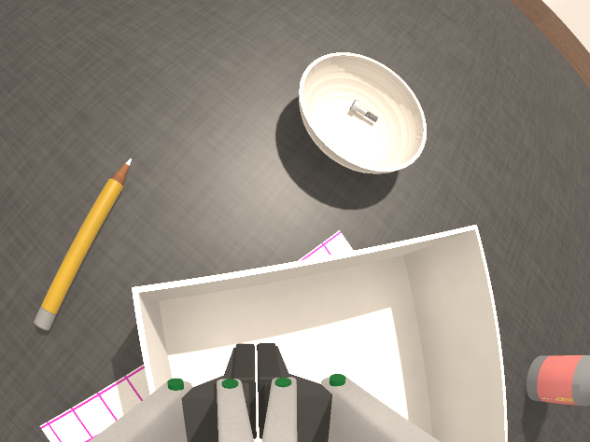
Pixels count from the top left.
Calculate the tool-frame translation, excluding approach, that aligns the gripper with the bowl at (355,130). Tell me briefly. Jog 9 cm right and 12 cm up.
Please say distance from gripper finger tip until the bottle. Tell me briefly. Approximately 31 cm.
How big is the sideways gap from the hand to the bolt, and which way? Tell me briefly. Probably 9 cm right.
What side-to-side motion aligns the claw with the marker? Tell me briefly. 12 cm left to line up with the marker.
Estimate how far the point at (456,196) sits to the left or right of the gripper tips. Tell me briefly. Roughly 19 cm right.
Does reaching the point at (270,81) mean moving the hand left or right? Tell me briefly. Easy: right.
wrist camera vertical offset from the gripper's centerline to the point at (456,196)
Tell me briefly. A correction of 7 cm up.
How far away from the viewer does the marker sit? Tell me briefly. Its depth is about 22 cm.
